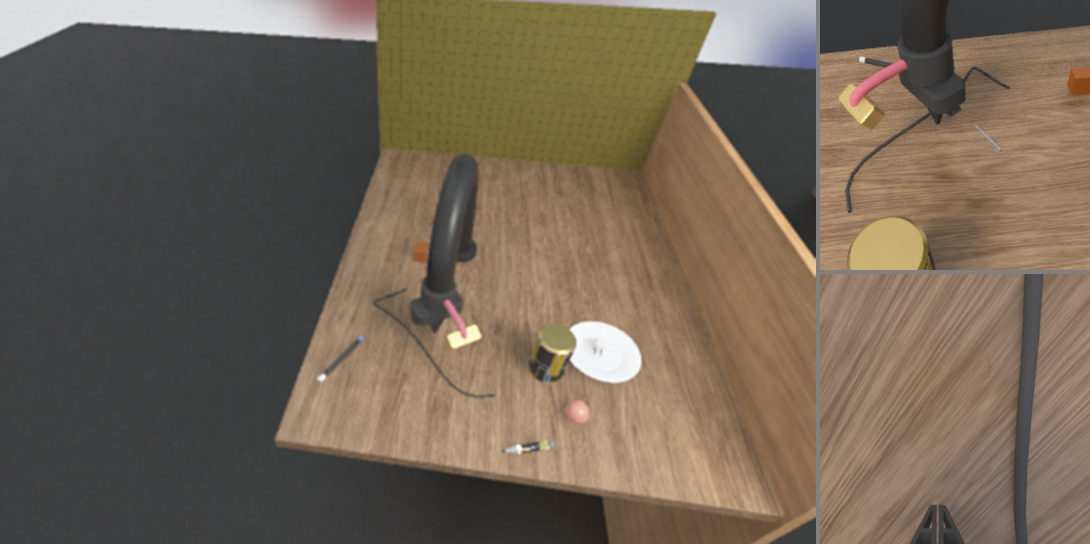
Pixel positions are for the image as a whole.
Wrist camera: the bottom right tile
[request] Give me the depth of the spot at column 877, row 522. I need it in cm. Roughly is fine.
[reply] About 15 centimeters
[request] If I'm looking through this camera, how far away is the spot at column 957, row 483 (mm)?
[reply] About 143 millimeters
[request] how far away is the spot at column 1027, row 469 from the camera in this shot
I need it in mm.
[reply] About 141 millimeters
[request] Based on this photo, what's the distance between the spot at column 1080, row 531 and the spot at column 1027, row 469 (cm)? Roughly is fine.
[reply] About 5 centimeters
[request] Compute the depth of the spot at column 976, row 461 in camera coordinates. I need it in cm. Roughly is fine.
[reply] About 14 centimeters
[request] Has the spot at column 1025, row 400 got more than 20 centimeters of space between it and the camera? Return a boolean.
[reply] False
